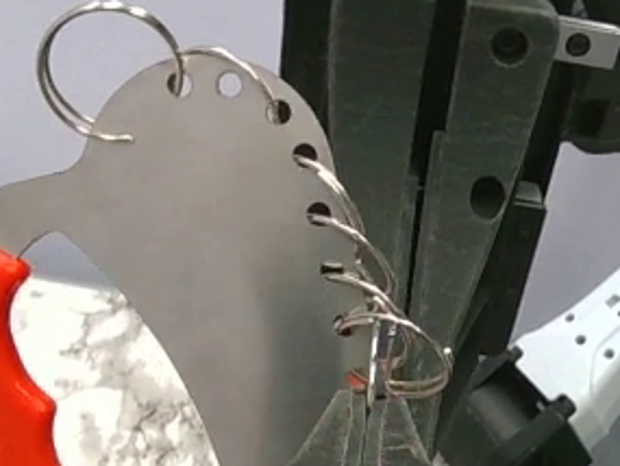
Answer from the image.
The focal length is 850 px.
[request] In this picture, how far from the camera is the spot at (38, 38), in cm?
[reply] 67.1 centimeters from the camera.
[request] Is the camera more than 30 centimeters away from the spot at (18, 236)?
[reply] No.
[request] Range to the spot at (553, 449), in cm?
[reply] Looks like 44.6 centimeters.
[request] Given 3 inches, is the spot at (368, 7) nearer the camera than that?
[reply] No.
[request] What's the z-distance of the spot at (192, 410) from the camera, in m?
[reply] I'd say 0.612 meters.
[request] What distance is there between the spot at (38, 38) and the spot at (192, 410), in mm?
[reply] They're about 300 millimeters apart.
